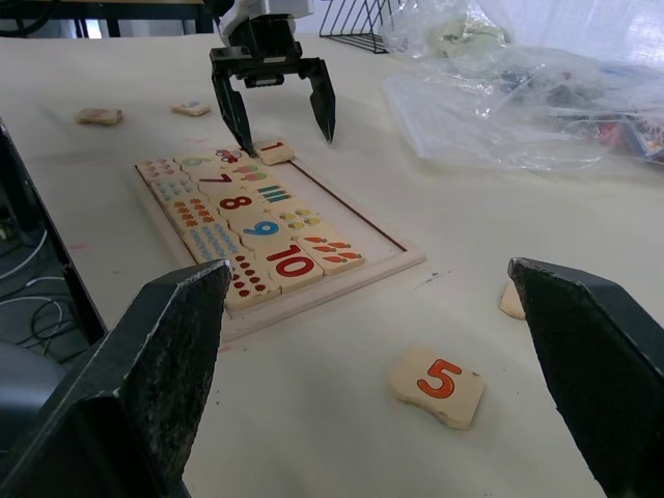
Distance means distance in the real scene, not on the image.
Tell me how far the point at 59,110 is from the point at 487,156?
0.417m

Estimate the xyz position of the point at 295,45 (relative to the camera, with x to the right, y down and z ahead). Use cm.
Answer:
(-3.2, -17.8, 35.4)

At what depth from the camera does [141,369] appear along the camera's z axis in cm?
6.0

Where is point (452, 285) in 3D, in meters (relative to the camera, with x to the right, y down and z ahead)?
(0.069, 0.021, 0.233)

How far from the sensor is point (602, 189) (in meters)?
0.356

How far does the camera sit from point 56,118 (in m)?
0.384

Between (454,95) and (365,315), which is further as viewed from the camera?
(454,95)

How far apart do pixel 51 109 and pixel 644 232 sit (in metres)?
0.538

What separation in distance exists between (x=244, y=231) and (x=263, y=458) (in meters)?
0.138

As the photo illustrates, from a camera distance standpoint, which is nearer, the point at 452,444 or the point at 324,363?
the point at 452,444

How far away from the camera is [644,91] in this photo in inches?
17.54

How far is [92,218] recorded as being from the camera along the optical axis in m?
0.257

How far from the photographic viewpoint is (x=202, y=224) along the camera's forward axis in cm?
25.3

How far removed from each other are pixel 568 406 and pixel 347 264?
0.524ft

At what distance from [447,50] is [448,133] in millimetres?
349

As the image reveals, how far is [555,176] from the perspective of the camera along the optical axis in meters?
0.366

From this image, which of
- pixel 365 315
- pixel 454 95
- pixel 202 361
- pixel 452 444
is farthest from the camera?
pixel 454 95

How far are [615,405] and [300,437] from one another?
0.373 feet

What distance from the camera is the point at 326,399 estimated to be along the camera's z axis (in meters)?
0.167

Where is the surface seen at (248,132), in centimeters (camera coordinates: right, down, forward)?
(-7.1, -9.9, 34.5)

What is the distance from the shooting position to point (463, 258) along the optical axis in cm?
25.5

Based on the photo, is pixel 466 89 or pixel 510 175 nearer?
pixel 510 175

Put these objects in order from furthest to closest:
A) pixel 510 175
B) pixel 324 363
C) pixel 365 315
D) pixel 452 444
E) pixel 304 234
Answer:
1. pixel 510 175
2. pixel 304 234
3. pixel 365 315
4. pixel 324 363
5. pixel 452 444
